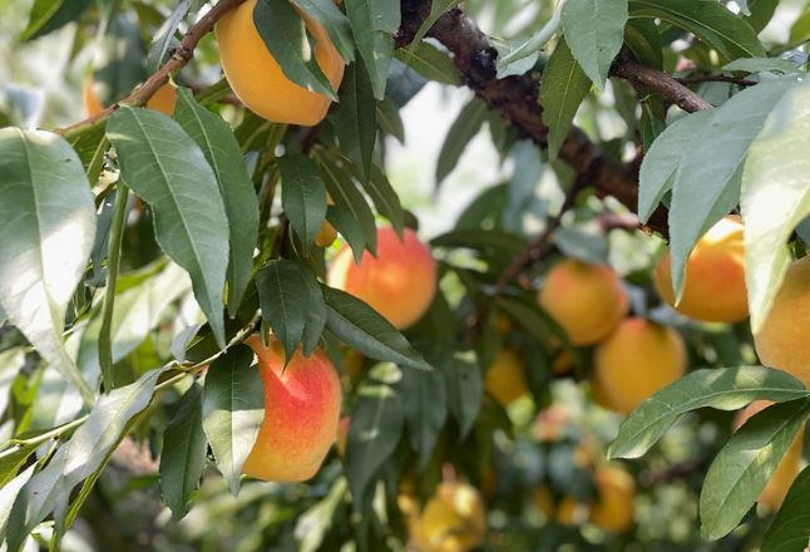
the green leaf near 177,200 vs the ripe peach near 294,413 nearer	green leaf
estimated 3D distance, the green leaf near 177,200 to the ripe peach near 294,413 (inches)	6
